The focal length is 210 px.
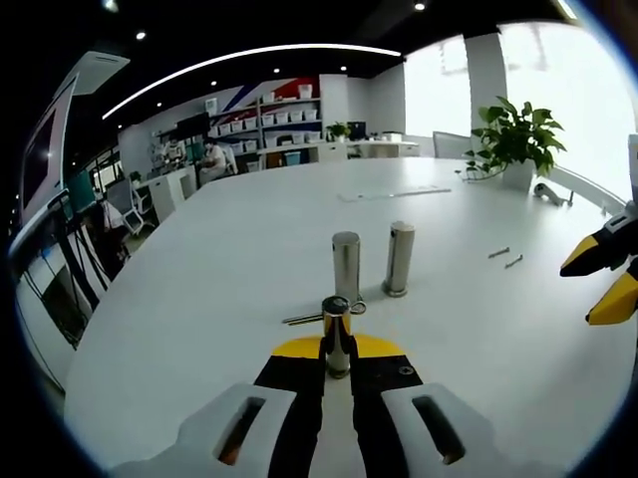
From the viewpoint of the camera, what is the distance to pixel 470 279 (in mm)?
187

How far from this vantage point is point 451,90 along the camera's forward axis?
227.9 centimetres

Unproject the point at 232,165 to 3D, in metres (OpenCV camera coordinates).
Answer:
(-2.037, -1.593, 3.731)

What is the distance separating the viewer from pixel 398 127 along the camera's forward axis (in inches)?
156.10

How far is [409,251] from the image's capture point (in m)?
0.161

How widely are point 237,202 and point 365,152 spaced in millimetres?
3861

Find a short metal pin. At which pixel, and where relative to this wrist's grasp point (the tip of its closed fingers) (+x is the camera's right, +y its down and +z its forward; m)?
[336, 330], offset (-0.002, -0.017, -0.019)

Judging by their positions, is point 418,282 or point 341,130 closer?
point 418,282

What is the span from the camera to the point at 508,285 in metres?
0.169

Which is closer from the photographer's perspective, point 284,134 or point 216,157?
point 216,157

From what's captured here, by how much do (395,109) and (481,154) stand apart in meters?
4.313

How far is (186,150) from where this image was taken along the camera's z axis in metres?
2.709

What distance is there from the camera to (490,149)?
55.7 centimetres

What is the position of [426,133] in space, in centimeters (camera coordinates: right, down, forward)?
(170.3, -202.2, 321.9)

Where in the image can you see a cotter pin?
[311,317]

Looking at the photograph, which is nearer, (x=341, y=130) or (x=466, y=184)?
(x=466, y=184)

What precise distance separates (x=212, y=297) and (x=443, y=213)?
373 millimetres

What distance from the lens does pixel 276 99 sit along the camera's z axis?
400.4 centimetres

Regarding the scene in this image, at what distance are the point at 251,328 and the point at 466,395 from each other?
0.551 ft
